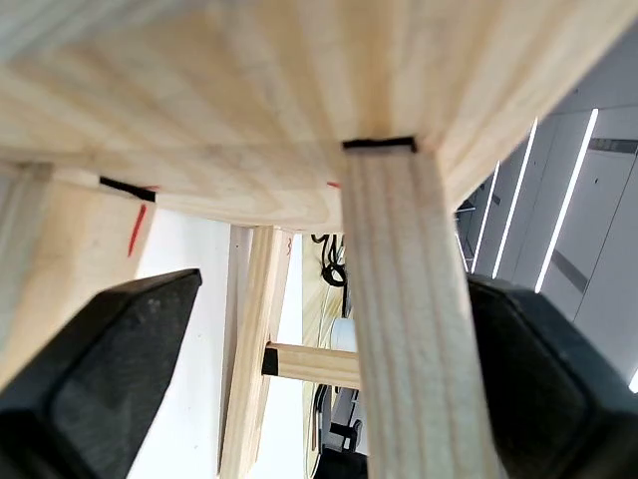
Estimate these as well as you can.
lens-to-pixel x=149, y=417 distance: 74 millimeters
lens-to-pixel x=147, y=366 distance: 72 millimeters
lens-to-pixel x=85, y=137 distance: 69 millimeters
